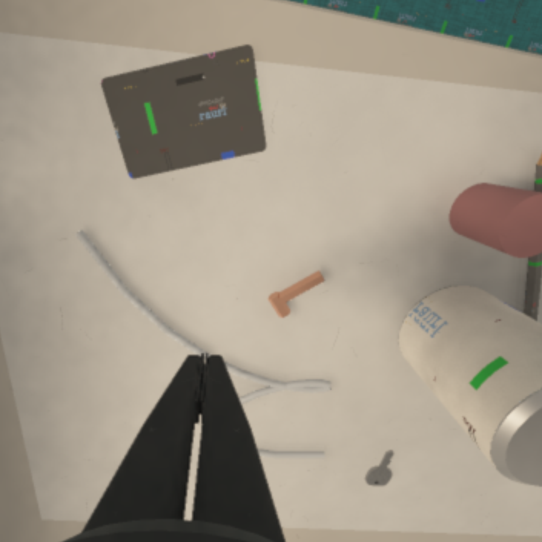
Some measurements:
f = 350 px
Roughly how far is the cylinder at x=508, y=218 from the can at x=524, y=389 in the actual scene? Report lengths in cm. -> 8.8 cm
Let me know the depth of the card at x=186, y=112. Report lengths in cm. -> 20.6 cm
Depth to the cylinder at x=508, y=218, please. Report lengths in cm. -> 20.6 cm
